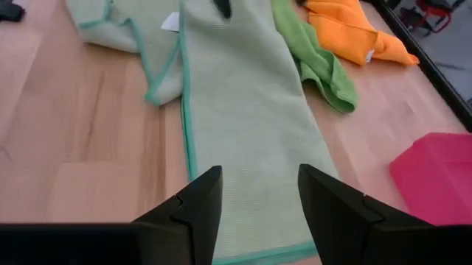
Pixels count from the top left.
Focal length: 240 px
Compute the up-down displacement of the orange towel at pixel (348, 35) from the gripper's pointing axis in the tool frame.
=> Up by 71 mm.
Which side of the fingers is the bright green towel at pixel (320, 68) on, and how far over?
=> Right by 117 mm.
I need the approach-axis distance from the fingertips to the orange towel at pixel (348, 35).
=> 364 mm.
